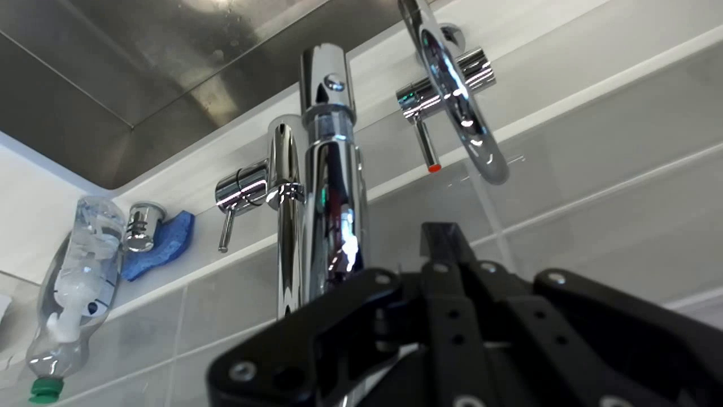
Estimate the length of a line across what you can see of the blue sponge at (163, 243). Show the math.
Real size ≈ 12.7 cm
Edges: (127, 280), (193, 214)
Size in pixels = √((193 − 127)² + (280 − 214)²) = 93 px
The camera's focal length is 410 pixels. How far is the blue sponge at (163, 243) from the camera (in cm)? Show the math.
Depth = focal length × real size / size in pixels = 410 × 12.7 / 93 = 56.0 cm
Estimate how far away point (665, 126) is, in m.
0.36
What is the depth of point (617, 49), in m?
0.42
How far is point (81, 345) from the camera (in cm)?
51.3
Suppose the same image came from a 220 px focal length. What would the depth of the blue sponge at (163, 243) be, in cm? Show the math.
Depth = focal length × real size / size in pixels = 220 × 12.7 / 93 = 30.0 cm
